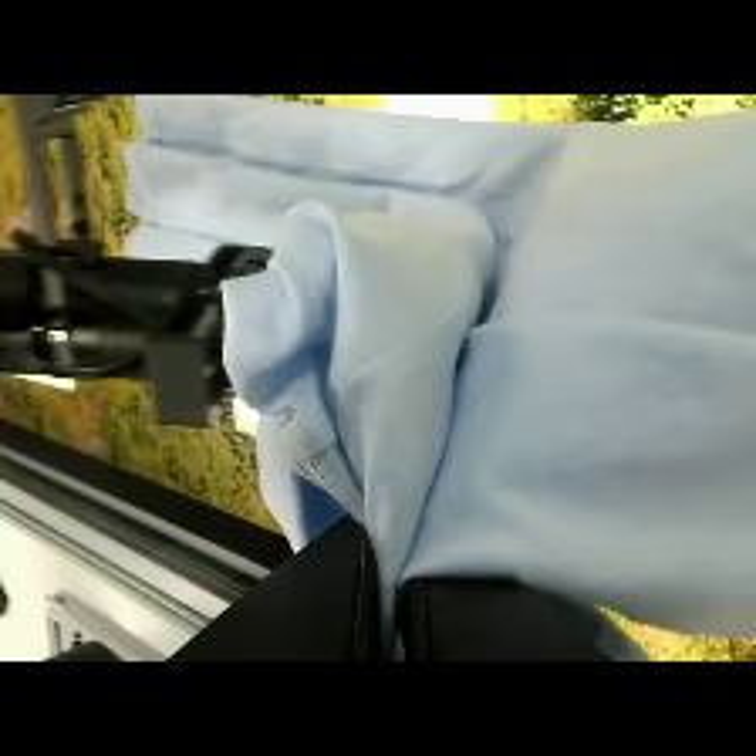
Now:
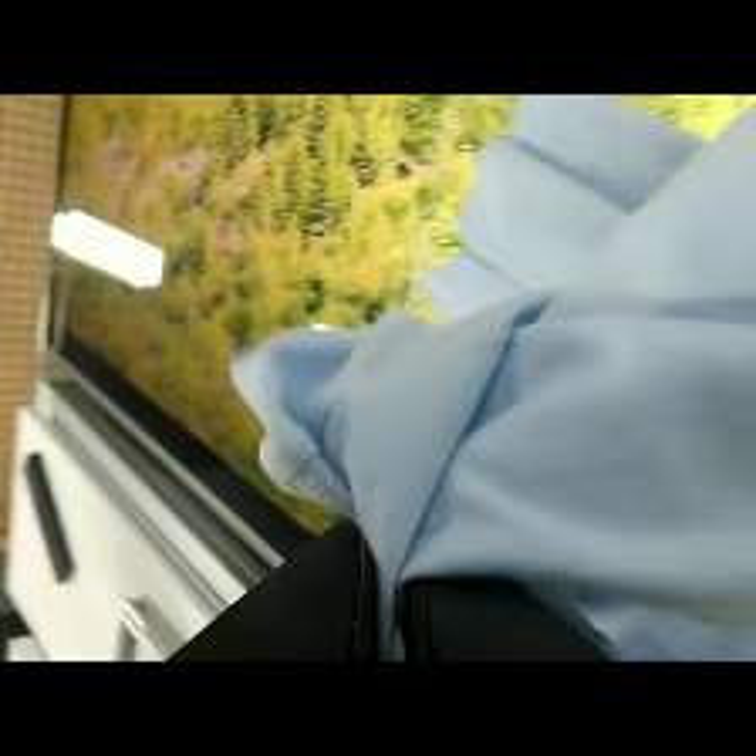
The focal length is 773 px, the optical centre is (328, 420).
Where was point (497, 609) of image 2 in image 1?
on the gripper
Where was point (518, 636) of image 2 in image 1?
on the gripper
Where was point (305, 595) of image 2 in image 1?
on the gripper
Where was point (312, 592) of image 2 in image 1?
on the gripper
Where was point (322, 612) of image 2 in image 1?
on the gripper
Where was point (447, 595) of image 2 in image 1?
on the gripper
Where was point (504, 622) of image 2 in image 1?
on the gripper
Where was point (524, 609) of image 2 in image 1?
on the gripper
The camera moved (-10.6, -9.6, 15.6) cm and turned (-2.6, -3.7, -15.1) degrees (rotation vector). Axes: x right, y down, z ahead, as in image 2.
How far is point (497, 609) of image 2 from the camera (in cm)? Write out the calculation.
Match in image 1: it moves with the camera, so can't triangulate
Depth by eye ≈ 11.8 cm
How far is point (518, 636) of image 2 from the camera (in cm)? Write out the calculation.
Match in image 1: it moves with the camera, so can't triangulate
Depth by eye ≈ 10.8 cm
